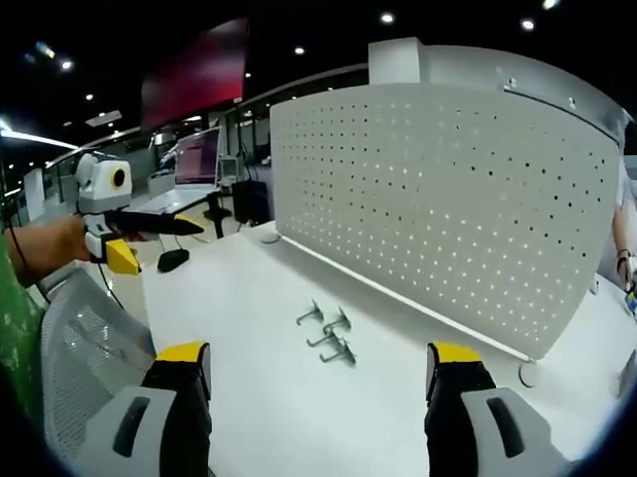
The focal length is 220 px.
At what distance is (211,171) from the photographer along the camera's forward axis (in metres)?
0.722

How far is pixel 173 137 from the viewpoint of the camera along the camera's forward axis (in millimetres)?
4164

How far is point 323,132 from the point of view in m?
0.389

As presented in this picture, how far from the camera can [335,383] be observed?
0.230 m

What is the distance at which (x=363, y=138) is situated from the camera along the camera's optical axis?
13.09 inches

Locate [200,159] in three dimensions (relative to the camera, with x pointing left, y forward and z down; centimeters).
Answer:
(47.6, 74.3, -32.1)

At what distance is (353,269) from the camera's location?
447 mm

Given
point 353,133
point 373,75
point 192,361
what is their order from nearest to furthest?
point 192,361
point 353,133
point 373,75

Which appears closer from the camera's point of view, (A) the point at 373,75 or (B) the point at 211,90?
(B) the point at 211,90

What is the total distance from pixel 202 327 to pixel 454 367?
0.364 m

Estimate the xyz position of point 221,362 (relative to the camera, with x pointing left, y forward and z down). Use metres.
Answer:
(0.138, 0.251, 0.176)

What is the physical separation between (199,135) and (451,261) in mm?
946

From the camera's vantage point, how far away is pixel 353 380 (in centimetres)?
23.3

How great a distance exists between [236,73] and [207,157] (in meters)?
0.351

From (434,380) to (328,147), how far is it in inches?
15.91

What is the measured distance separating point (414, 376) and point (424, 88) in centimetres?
39.9

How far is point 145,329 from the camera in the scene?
27.7cm

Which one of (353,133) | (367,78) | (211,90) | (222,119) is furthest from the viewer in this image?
(222,119)

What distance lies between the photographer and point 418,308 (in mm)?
349

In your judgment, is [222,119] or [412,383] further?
[222,119]

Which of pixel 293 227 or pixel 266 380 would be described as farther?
pixel 293 227

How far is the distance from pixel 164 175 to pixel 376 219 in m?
4.240

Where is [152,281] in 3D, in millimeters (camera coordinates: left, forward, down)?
(406, 412, 101)
